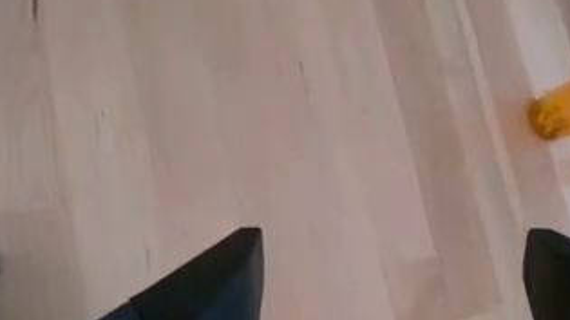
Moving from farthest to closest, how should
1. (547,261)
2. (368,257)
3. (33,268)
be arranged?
(368,257)
(33,268)
(547,261)

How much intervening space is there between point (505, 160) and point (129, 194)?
0.961ft

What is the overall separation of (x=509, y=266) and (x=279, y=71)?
228mm

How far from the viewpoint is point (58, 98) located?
350mm

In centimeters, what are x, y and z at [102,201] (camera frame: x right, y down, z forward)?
(-10.3, 2.4, 34.3)

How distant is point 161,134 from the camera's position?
36.7 centimetres

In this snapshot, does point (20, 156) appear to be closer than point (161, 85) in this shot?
Yes

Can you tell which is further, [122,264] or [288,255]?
[288,255]

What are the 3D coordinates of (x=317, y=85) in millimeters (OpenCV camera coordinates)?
(24, -52, 417)

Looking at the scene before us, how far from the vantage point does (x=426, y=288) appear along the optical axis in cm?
40.6

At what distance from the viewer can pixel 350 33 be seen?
44.0 cm

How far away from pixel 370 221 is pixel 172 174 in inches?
5.39

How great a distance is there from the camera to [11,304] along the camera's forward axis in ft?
1.026

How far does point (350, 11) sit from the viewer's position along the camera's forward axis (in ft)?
1.463

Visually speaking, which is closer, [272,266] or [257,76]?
[272,266]

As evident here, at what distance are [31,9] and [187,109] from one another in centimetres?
10.5

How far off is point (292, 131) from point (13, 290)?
0.622 ft

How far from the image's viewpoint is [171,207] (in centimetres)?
35.7

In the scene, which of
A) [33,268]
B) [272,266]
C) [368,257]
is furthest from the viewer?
[368,257]

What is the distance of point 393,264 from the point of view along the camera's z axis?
40.2 centimetres

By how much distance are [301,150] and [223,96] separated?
0.205ft

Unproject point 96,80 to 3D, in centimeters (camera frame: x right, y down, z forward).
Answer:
(-11.1, -4.7, 36.1)

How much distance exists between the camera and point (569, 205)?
1.570ft
